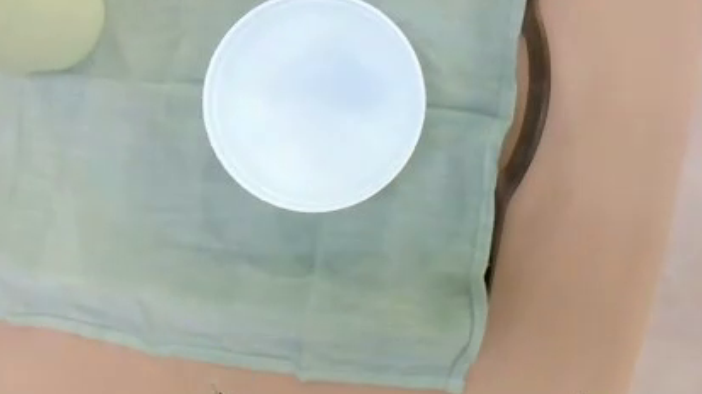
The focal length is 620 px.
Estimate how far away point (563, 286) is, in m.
0.38
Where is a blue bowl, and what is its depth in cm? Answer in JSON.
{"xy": [315, 101], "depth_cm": 30.6}
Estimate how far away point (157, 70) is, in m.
0.35
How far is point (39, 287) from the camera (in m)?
0.38
